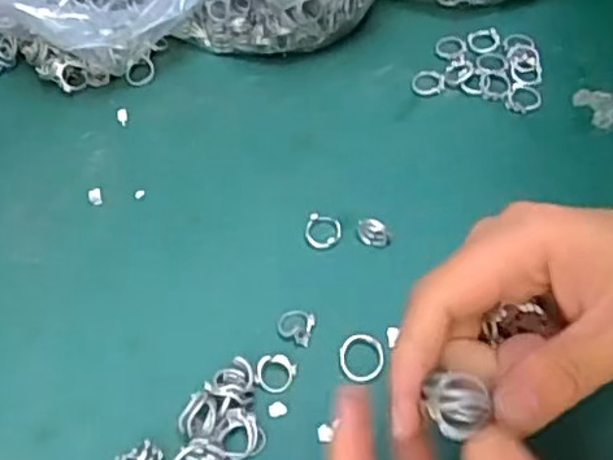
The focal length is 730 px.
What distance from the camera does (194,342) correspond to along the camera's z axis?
0.39 m

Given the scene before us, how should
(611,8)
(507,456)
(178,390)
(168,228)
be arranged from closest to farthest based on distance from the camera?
(507,456), (178,390), (168,228), (611,8)

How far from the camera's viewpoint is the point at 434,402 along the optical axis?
8.15 inches

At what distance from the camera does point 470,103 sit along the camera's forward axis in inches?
17.94

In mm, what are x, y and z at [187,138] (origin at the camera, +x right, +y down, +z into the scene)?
(-77, -61, 469)

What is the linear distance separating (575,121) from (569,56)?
0.05m

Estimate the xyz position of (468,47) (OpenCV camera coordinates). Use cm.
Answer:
(10.9, -12.3, 47.7)

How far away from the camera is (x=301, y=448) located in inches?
13.83

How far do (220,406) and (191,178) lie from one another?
152 millimetres

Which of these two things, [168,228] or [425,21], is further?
[425,21]

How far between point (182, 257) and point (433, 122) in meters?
0.17

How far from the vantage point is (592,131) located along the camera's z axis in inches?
17.17

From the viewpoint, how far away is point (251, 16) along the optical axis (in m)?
0.48

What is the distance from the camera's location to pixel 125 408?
14.70 inches

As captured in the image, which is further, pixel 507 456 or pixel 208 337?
pixel 208 337

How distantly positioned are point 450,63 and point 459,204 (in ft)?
0.37

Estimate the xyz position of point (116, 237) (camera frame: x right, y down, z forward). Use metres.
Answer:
(-0.112, 0.003, 0.431)

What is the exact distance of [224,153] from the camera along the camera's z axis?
1.506 feet

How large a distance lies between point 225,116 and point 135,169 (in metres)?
0.07

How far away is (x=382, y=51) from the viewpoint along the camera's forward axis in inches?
19.16

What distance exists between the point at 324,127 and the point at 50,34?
0.18m

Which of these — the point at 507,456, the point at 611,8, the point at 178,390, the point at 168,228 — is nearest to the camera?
the point at 507,456
